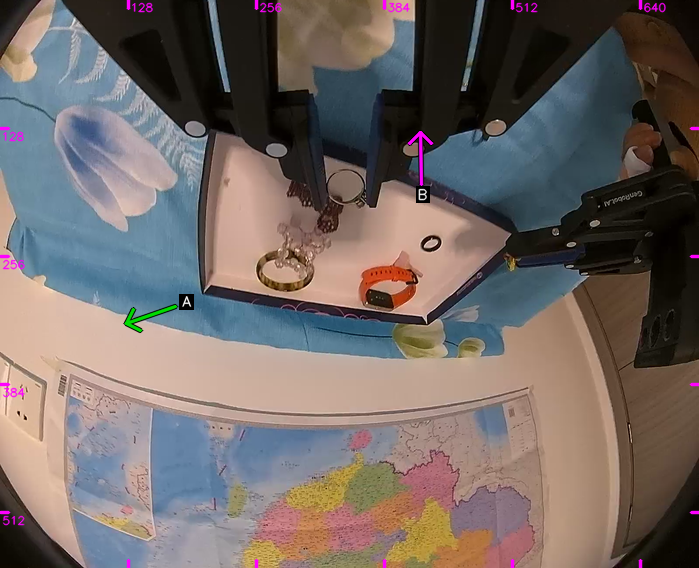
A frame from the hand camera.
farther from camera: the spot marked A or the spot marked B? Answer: spot marked A
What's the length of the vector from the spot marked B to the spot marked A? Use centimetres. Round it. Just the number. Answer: 39
